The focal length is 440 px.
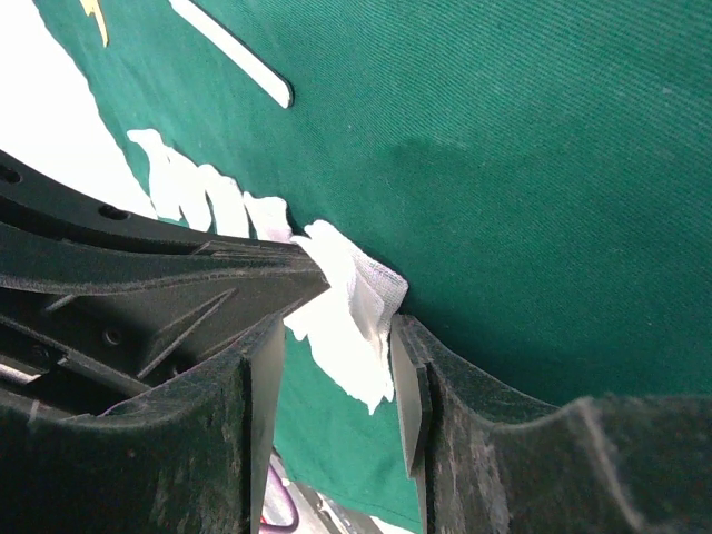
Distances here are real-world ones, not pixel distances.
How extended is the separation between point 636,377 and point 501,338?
0.033 metres

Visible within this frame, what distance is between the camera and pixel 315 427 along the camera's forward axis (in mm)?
274

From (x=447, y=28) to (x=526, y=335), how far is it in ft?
0.231

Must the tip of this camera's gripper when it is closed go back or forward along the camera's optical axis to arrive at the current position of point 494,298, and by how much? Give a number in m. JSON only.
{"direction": "back", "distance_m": 0.041}

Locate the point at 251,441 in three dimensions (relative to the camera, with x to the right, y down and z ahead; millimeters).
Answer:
(-23, 38, 95)

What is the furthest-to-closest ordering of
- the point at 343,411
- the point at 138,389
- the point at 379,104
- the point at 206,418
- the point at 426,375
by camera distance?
the point at 343,411, the point at 138,389, the point at 379,104, the point at 426,375, the point at 206,418

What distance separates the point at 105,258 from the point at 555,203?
13.3 centimetres

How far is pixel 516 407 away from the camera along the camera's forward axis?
0.072 metres

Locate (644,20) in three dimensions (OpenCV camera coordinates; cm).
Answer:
(4.1, -3.6, 6.3)

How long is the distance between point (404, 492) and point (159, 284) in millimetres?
142

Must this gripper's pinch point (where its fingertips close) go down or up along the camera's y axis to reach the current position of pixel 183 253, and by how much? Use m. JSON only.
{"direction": "up", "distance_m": 0.024}

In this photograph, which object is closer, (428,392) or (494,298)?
(428,392)

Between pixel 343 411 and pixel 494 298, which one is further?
pixel 343 411

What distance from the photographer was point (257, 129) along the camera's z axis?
17.7 centimetres

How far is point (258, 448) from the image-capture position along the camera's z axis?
0.338ft

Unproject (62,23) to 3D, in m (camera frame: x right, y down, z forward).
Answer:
(-0.275, -0.228, 0.403)

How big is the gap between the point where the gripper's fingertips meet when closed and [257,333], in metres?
0.034

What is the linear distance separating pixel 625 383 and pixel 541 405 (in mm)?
27

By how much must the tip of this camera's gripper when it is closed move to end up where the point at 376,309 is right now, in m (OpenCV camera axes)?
(0.013, -0.005, -0.005)

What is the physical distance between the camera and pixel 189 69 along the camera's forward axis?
21.3cm

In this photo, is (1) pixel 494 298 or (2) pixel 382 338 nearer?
(1) pixel 494 298

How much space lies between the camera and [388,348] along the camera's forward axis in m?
0.153

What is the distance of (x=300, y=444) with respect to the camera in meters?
0.317

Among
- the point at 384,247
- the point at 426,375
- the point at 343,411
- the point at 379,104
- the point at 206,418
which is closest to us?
the point at 206,418

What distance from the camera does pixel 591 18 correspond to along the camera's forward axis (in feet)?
0.223

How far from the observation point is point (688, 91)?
0.203ft

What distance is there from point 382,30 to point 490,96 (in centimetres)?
3.5
